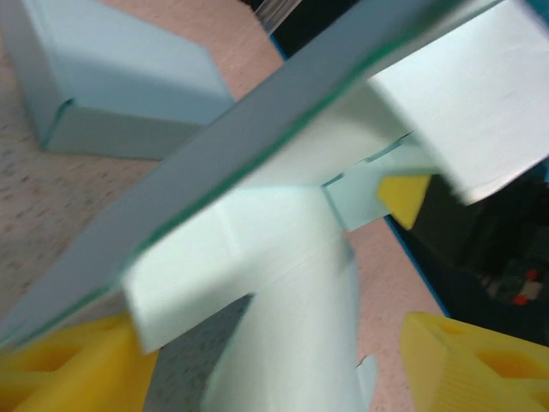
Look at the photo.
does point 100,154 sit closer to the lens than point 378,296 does yep
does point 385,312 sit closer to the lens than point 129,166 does nope
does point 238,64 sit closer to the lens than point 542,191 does nope
